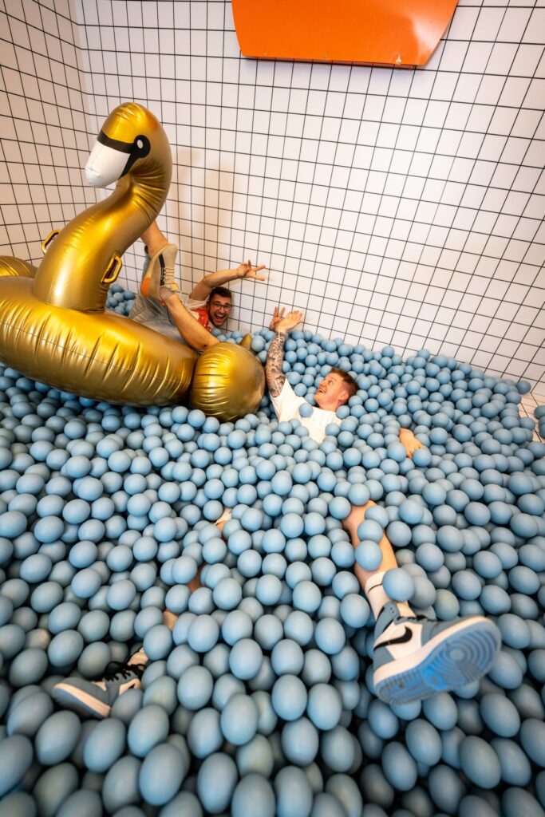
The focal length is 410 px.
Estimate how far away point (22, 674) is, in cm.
107.4
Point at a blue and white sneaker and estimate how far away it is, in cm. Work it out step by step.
Location: (430, 653)
Edges: (374, 664), (500, 642)
Size in pixels = √((500 − 374)² + (664 − 642)²) = 128 px
Actual size ≈ 28.5 cm
Depth = focal length × actual size ÷ size in pixels = 410 × 28.5 ÷ 128 = 91.3 cm
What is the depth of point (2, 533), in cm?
128.4
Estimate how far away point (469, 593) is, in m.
1.23
